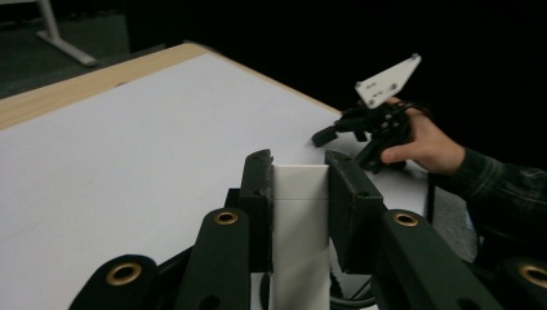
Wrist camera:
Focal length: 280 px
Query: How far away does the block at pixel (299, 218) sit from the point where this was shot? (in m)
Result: 0.099 meters
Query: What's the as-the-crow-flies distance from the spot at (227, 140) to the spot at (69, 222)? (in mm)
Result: 218 millimeters
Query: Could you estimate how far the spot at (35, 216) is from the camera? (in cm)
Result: 27.7 centimeters
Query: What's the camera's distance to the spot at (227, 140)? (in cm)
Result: 42.3 centimeters
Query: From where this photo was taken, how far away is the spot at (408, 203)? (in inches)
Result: 15.8 inches
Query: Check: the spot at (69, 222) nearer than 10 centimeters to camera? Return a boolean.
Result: False
